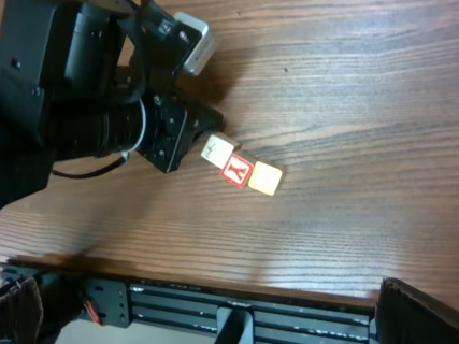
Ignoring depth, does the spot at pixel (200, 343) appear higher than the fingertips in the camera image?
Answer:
No.
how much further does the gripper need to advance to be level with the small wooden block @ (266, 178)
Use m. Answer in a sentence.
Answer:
The remaining forward travel before the fingers are even with the small wooden block @ (266, 178) is 0.269m.
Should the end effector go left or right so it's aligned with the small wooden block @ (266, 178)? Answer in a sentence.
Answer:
In this image, the small wooden block @ (266, 178) sits on the gripper's right.
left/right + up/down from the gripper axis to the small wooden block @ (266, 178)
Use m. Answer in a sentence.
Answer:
To line the gripper up with the small wooden block @ (266, 178) in its own frame, it should move 0.063m to the right and 0.097m down.
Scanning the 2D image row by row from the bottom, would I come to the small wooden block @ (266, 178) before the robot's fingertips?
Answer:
No.
